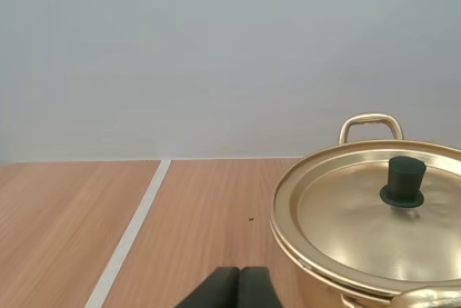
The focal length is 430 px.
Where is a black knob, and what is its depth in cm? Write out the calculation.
Location: (407, 171)
Endpoints: (401, 207), (404, 157)
Span in pixels = sqrt((404 - 401)^2 + (207 - 157)^2) = 50 px
True span ≈ 3.1 cm
Depth = focal length * true span / span in pixels = 430 * 3.1 / 50 = 26.7 cm
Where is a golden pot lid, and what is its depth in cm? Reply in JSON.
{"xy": [382, 228], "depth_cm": 25.1}
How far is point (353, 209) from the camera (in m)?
0.268
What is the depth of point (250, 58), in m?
0.431
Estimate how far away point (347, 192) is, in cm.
28.6
